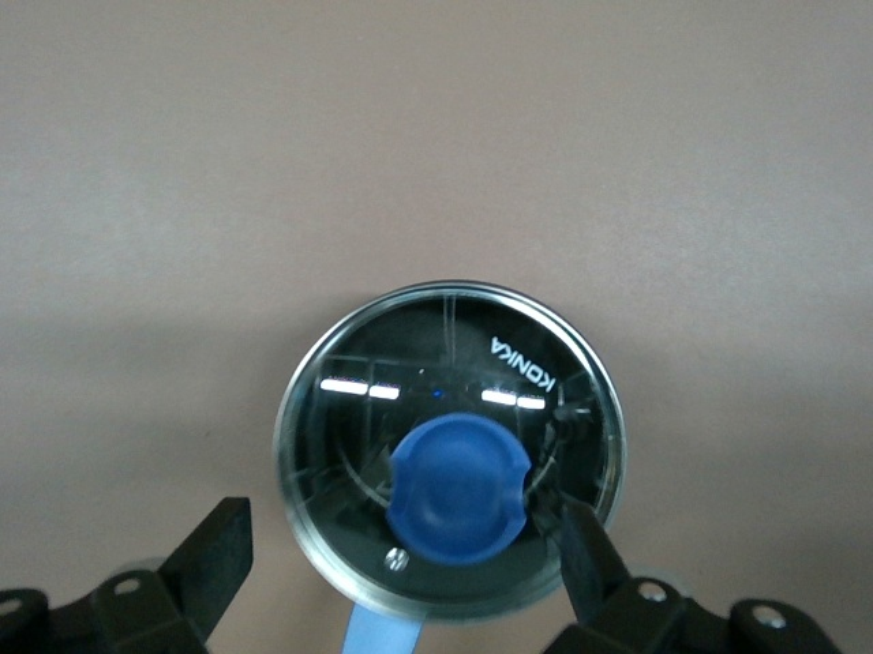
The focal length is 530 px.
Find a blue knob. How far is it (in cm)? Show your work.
Position in the image: (456, 488)
Edge pixels: (399, 539), (517, 440)
Apparent size = √((517 - 399)² + (539 - 440)²) = 154 px
True size ≈ 6.2 cm
Distance from the camera = focal length · true size / apparent size = 530 · 6.2 / 154 = 21.3 cm
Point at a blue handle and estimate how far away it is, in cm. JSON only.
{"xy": [378, 635], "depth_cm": 27.0}
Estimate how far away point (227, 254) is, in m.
0.334
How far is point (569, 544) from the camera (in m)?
0.140
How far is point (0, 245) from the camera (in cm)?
33.2
